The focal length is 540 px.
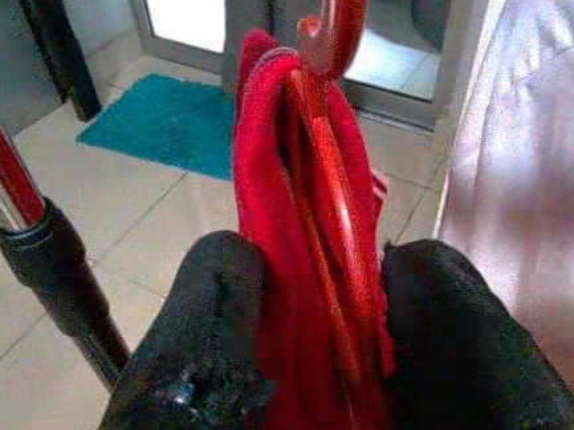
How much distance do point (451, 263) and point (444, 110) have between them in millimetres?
1246

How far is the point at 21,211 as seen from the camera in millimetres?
219

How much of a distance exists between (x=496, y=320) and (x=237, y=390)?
0.114 feet

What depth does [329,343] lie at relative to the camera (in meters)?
0.086

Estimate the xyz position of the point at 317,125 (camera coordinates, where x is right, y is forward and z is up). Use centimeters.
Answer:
(0.5, 8.9, 1.5)

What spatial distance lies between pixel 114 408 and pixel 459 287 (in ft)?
0.159

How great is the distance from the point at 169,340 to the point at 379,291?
3.5cm

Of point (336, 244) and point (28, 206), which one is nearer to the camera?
point (336, 244)

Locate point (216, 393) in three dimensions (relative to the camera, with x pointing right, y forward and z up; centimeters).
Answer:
(-0.8, 6.0, -2.0)

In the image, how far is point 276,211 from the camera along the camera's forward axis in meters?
0.092

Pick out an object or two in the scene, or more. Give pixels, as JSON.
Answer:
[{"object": "red hanger", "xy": [329, 165]}]

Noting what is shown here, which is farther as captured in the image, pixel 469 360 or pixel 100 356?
pixel 100 356

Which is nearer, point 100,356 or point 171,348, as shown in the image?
point 171,348

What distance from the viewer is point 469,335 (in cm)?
6.7

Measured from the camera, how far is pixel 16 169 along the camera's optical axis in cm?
20.9

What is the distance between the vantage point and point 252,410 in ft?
0.202

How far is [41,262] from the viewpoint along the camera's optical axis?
9.32 inches

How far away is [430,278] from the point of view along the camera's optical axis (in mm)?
79
